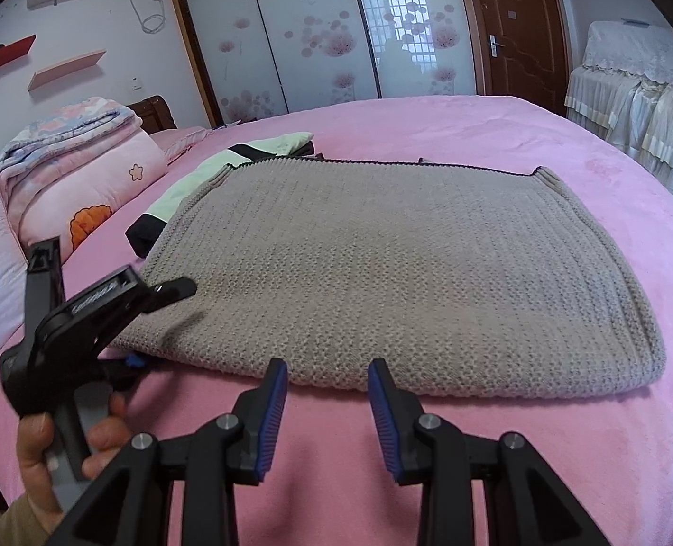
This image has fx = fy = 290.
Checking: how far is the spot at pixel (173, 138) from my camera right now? Estimated at 120.1 cm.
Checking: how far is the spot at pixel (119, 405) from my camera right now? Estimated at 13.9 cm.
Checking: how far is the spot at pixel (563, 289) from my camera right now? Estimated at 17.4 cm.
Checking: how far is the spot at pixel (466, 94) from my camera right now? Estimated at 156.9 cm.
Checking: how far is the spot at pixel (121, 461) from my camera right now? Estimated at 4.8 cm.
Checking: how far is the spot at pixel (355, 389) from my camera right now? Estimated at 16.5 cm.
